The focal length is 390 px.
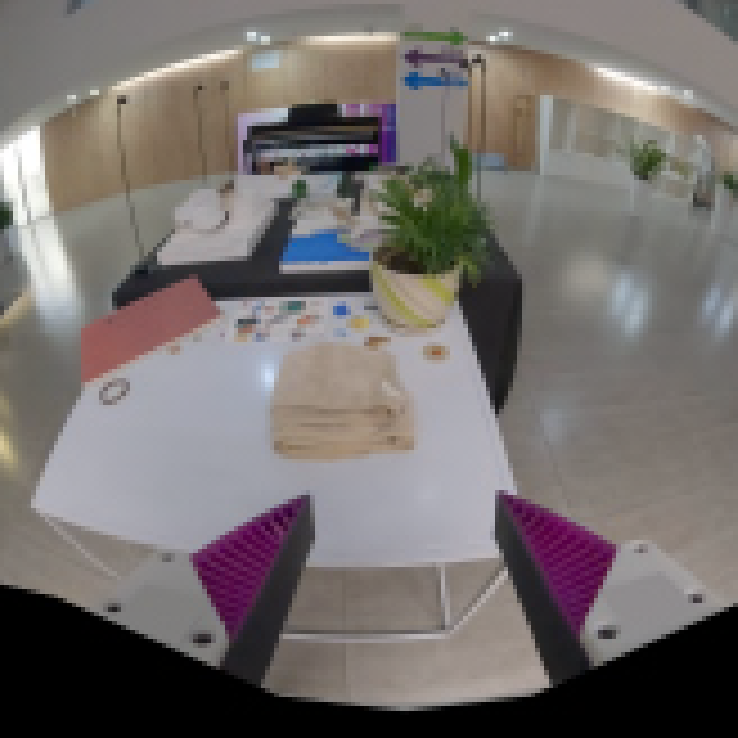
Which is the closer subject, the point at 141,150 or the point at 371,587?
the point at 371,587

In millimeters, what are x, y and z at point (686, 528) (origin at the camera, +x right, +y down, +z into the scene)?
(1288, 692, 1119)

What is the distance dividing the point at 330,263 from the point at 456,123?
10.132ft

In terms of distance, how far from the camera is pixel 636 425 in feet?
5.171

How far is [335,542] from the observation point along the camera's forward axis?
0.471m

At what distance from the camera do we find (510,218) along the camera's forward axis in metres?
3.601

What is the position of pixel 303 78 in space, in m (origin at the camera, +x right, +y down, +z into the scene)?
(-1.075, -4.218, 4.559)

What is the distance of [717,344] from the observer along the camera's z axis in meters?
2.019

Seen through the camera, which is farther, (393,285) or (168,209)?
(168,209)

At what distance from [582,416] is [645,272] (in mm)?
2143

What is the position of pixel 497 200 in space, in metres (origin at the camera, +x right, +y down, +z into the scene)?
(1.439, -1.932, 4.045)

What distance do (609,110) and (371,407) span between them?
22.163 ft

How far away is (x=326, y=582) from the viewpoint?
1142 millimetres

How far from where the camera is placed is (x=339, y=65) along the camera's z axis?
14.593 ft

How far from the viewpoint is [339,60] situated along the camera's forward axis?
14.414 feet

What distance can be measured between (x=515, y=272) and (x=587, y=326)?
59.29 inches

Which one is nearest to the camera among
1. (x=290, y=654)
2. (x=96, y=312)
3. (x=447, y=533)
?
(x=447, y=533)

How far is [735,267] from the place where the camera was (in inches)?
122.46

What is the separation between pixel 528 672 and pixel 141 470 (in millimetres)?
1167

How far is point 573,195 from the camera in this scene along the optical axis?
14.550 ft

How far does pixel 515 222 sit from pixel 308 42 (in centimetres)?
412.6

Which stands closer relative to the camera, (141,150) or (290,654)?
(290,654)

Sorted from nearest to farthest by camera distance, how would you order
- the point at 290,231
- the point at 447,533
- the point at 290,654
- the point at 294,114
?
the point at 447,533
the point at 290,654
the point at 290,231
the point at 294,114
